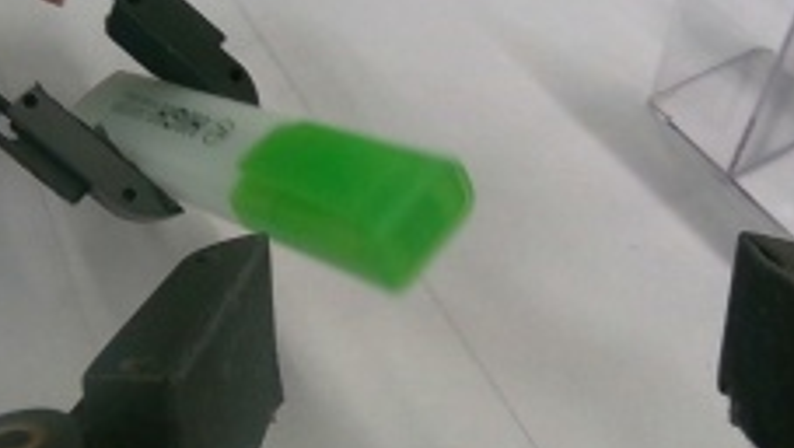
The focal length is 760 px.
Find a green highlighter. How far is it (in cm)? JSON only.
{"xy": [365, 201], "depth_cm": 13.8}
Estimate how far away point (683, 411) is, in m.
0.20
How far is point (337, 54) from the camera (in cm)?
29.2
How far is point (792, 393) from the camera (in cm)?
8.6
